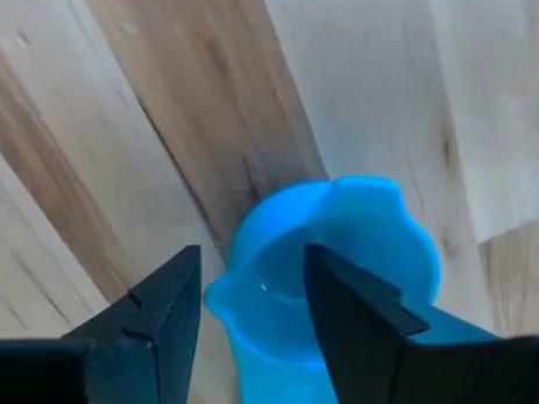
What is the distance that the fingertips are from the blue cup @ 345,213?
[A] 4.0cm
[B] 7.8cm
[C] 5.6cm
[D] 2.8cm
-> D
